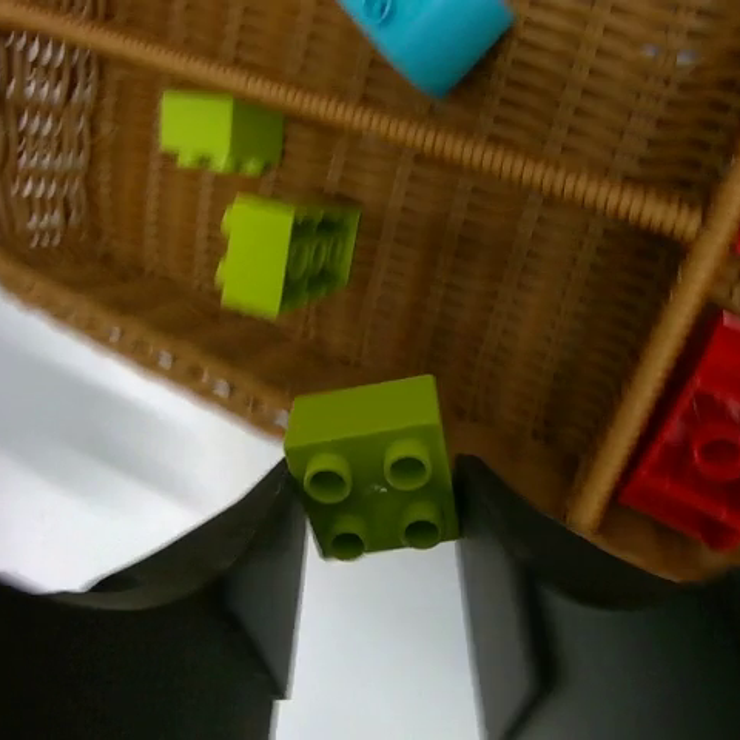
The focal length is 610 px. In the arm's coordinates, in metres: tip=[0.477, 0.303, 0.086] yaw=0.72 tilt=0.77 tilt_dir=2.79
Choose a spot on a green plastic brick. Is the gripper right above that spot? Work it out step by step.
Green plastic brick: pixel (366, 447)
Where the gripper would land: (380, 465)
Offset right in the picture ≈ 0.009 m (measured parallel to the ground, though from here the point appears left of the landing spot)
Offset up in the picture ≈ 0.013 m
Picture right, in the arm's axes = (cos(yaw), sin(yaw)) = (cos(0.72), sin(0.72)) = (0.752, 0.659)
Picture up, in the arm's axes = (-sin(yaw), cos(yaw)) = (-0.659, 0.752)
Move = offset right × picture right + offset up × picture up = 0.009 × (0.752, 0.659) + 0.013 × (-0.659, 0.752) = (-0.002, 0.016) m
New position = tip + move = (0.477, 0.303) + (-0.002, 0.016) = (0.475, 0.319) m
Distance to move = √((-0.002)² + 0.016²) = 0.016 m
Lined up (within 0.02 m)? 0.016 < 0.02, so yes
